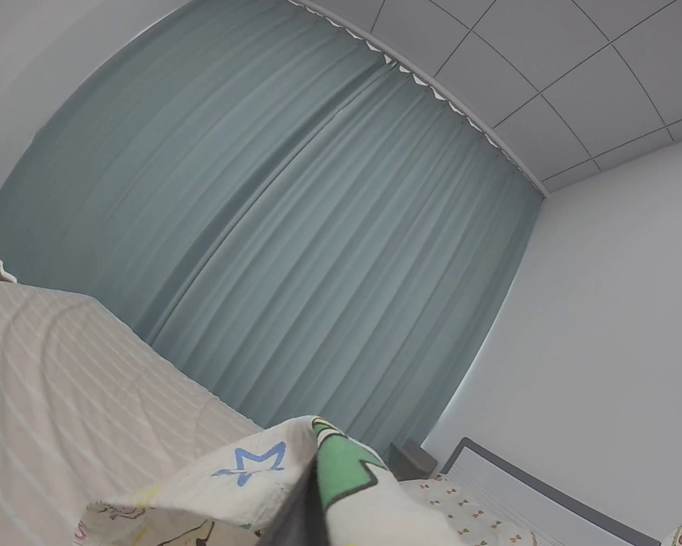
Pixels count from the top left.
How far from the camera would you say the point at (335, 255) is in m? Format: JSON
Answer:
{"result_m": 1.58}
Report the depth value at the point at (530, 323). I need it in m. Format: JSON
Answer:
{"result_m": 1.44}
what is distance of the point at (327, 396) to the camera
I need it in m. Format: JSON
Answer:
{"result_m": 1.45}
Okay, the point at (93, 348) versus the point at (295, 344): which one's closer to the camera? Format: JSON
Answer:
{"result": "point at (93, 348)"}
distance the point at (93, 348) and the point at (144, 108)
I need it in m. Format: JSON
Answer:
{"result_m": 1.55}
